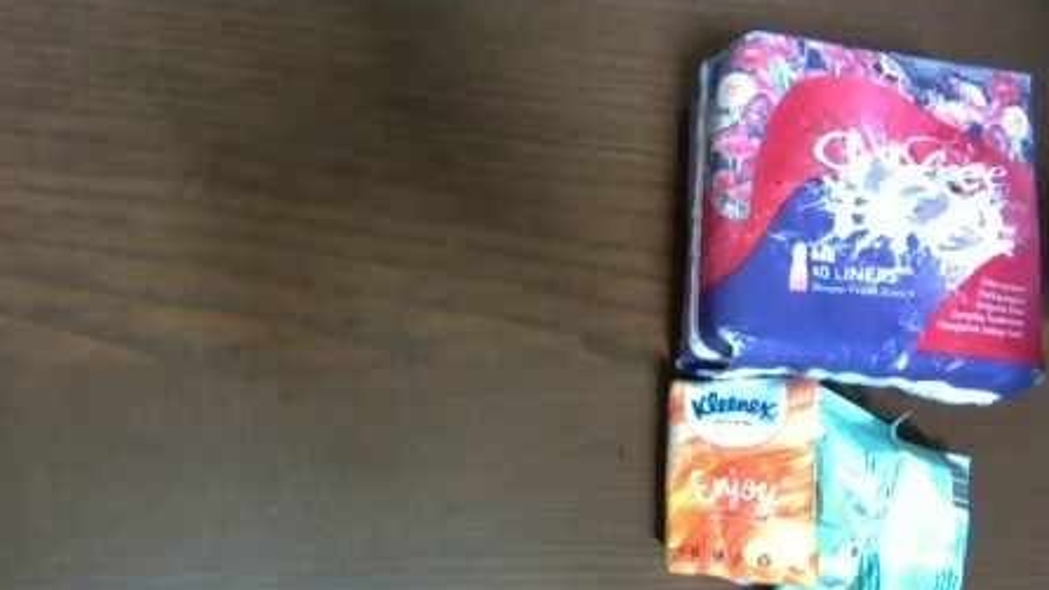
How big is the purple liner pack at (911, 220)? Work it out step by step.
Physical size ≈ 12.7 cm
Endpoints: (691, 208), (1039, 228)
Size in the image = √((1039 - 691)² + (228 - 208)²) = 349 px
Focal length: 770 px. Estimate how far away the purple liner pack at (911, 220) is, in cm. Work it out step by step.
Distance from the camera = focal length · physical size / size in the image = 770 · 12.7 / 349 = 28.0 cm
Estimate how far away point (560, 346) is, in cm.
30.6
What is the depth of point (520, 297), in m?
0.305
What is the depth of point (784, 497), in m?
0.275
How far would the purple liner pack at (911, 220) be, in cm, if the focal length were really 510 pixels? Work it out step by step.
Distance from the camera = focal length · physical size / size in the image = 510 · 12.7 / 349 = 18.6 cm
